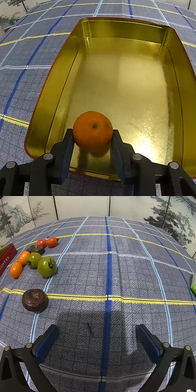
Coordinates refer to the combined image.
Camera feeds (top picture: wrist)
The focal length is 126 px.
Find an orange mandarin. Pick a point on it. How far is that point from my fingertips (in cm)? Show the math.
Where the fingertips would meet: at (91, 132), depth ≈ 13.1 cm
Orange mandarin: at (93, 130), depth ≈ 10.2 cm
Forward = object depth − fingertip depth = 10.2 − 13.1 = -2.9 cm
Right of the fingertips ≈ 0.1 cm
Down from the fingertips ≈ -0.9 cm
Straight-line distance = √(forward² + right² + down²) = √((-2.9)² + 0.1² + (-0.9)²) = 3.0 cm
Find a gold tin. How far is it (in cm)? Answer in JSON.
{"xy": [192, 92], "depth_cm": 12.1}
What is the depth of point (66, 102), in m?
0.173
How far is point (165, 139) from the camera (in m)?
0.133
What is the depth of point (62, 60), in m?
0.162
